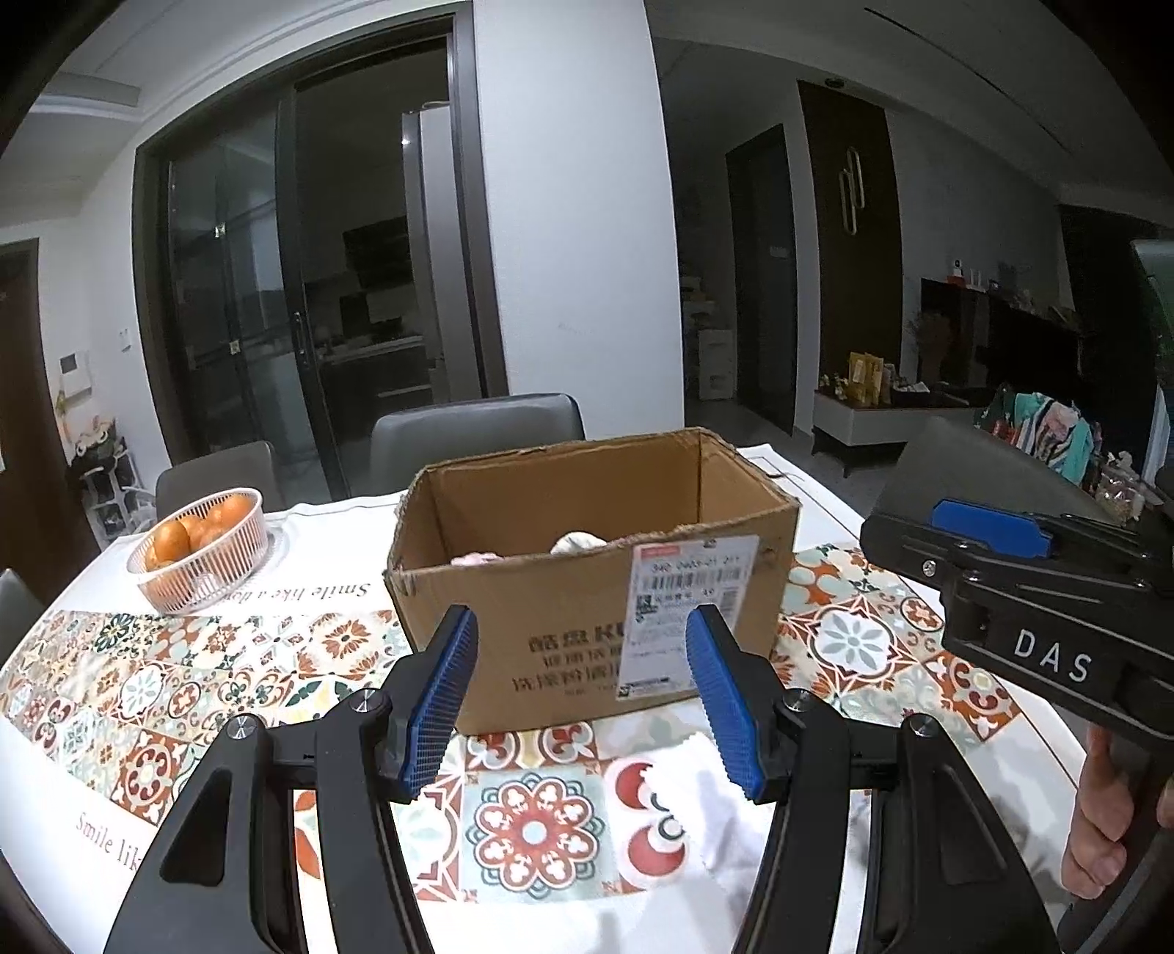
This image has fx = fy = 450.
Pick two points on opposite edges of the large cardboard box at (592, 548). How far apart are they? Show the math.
Real size ~ 20.4 cm
Edge pixels: (577, 442), (617, 713)
Size in pixels = sqrt((617 - 577)**2 + (713 - 442)**2) = 274 px
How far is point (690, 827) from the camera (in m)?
0.210
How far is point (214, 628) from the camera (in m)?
0.389
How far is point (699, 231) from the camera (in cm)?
325.4
